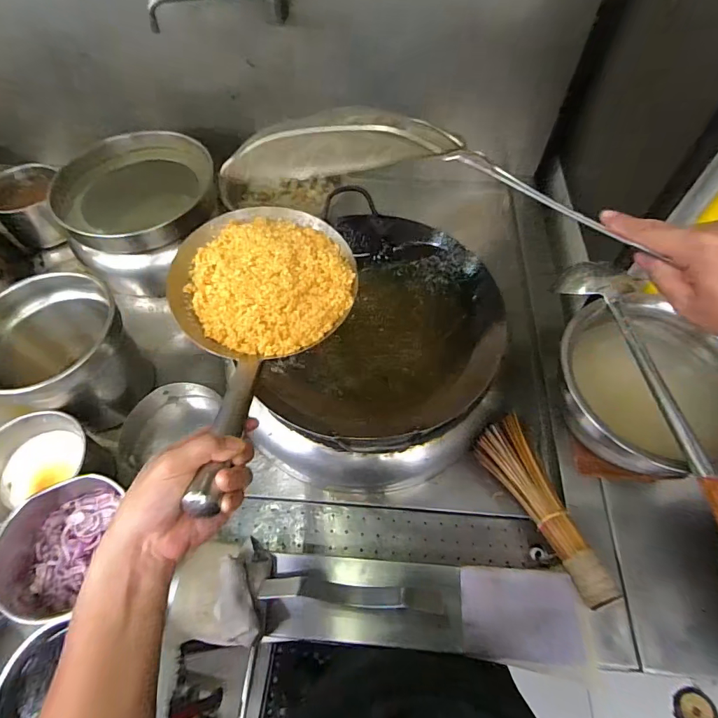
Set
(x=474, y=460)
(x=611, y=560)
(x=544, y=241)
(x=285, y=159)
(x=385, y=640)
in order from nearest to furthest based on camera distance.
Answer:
1. (x=285, y=159)
2. (x=385, y=640)
3. (x=611, y=560)
4. (x=474, y=460)
5. (x=544, y=241)

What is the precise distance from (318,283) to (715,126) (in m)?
0.589

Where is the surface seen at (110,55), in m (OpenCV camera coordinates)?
(-0.562, -0.688, 0.969)

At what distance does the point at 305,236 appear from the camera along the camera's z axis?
1.914ft

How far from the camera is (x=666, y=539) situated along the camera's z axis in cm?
67.8

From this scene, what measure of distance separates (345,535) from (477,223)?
0.805 metres

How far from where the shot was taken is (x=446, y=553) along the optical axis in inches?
26.28

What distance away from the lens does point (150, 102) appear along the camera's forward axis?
40.69 inches

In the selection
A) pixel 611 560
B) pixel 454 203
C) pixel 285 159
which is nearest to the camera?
pixel 285 159

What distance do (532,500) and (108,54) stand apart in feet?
4.165

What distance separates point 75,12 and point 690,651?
5.181 feet

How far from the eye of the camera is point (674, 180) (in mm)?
667

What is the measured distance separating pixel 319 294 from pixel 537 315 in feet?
1.740

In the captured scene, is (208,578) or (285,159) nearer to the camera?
(285,159)

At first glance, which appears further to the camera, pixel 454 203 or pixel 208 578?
pixel 454 203

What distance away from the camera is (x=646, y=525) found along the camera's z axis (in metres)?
0.678

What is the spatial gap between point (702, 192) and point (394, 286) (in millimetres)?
502

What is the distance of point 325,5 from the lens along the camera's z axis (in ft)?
2.912

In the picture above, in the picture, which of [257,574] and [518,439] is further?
[518,439]

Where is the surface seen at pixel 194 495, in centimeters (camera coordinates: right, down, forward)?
(-13.0, 10.7, 33.7)

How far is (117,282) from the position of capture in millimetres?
980

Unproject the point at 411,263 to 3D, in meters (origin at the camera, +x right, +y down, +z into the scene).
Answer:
(0.099, -0.178, 0.798)

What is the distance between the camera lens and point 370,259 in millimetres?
808
